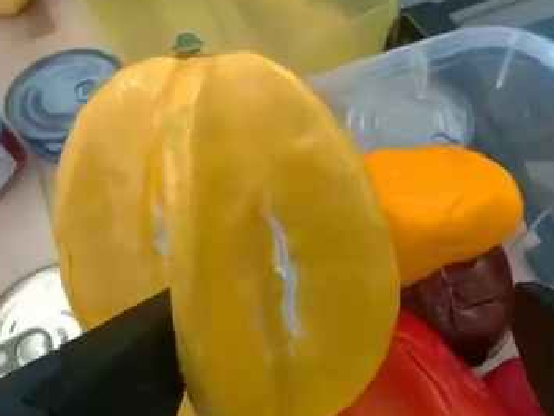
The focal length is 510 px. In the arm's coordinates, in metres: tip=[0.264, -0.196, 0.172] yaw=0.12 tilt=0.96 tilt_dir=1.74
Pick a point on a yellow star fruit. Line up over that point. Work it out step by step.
Yellow star fruit: pixel (236, 249)
Spot straight below the gripper: (363, 304)
Error right in the picture ≈ -0.023 m
Error up in the picture ≈ 0.001 m
Picture right, in the arm's axes = (cos(yaw), sin(yaw)) = (cos(0.12), sin(0.12)) = (0.993, 0.120)
Picture up, in the arm's axes = (-sin(yaw), cos(yaw)) = (-0.120, 0.993)
Move = error right * picture right + error up * picture up = -0.023 * (0.993, 0.120) + 0.001 * (-0.120, 0.993) = (-0.023, -0.002) m
Goal = tip + move = (0.264, -0.196) + (-0.023, -0.002) = (0.241, -0.198) m
Distance to move = sqrt((-0.023)^2 + (-0.002)^2) = 0.023 m
Lined up before the move (within 0.02 m)? 0.023 >= 0.02, so no
